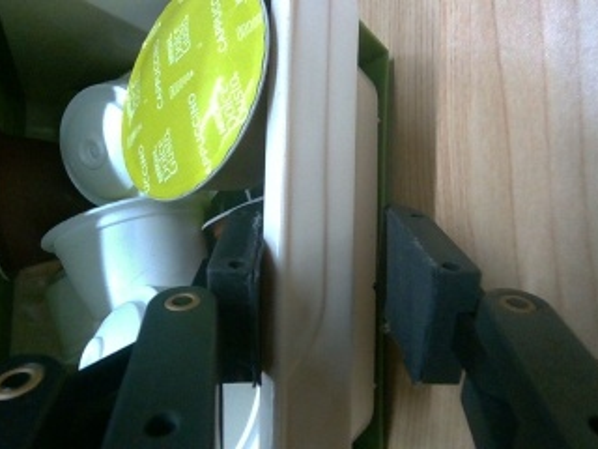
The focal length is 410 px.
Query: From where this photo was taken, how far away is the spot at (544,86)? Measure in cm.
Result: About 9.6 cm.
Query: How much farther from the viewer is the spot at (36,19) than the spot at (597,332)? Measure in cm.
Result: About 3.5 cm.
Query: Distance of the spot at (597,332) relative to the spot at (460,64)? Measure in cm.
Result: About 7.7 cm.
Query: Can you tell me whether the spot at (593,335) or the spot at (460,64) is closer to the camera?
Result: The spot at (593,335).
Query: Compute the depth of the spot at (107,191) in camera coordinates. Measure in cm.
Result: About 12.1 cm.
